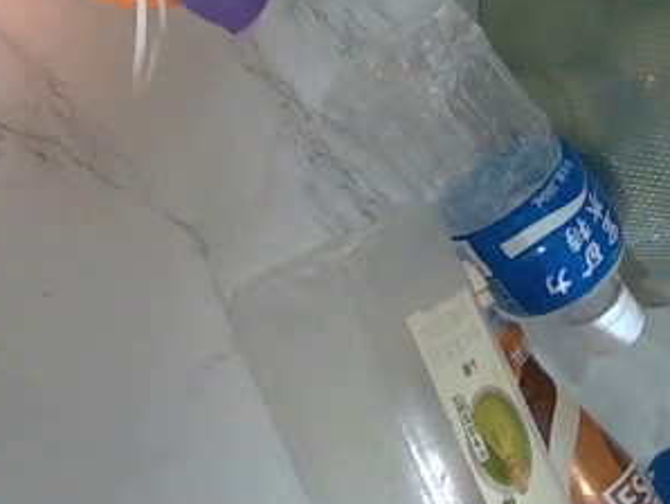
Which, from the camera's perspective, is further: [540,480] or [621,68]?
[621,68]

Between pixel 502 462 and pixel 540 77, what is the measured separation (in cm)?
19.3

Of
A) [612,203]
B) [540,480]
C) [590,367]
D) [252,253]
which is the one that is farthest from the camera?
[590,367]

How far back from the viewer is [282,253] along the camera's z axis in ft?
0.977

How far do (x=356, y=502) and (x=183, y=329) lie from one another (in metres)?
0.070

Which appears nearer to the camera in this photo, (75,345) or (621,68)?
(75,345)

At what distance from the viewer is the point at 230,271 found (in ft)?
0.916

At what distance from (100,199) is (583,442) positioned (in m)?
0.175

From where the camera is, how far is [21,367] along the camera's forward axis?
22.2cm

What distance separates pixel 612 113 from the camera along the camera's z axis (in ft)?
1.181

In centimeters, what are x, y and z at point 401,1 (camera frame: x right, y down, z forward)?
(3.1, -11.8, 40.4)

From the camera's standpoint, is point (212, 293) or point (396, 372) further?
point (212, 293)

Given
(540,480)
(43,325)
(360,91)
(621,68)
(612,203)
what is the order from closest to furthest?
(43,325) → (540,480) → (360,91) → (621,68) → (612,203)

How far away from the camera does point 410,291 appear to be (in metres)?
0.246

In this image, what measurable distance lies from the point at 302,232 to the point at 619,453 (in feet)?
0.433

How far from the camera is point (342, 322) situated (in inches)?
9.50

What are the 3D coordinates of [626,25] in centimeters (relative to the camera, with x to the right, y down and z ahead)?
(12.0, -9.3, 34.8)

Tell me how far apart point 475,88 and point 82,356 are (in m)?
0.162

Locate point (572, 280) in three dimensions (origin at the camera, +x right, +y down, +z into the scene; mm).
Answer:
(90, 10, 331)

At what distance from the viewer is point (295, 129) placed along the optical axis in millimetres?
322

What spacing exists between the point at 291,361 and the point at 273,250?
49 mm

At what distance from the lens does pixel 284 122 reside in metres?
0.318

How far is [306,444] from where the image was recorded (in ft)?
0.869
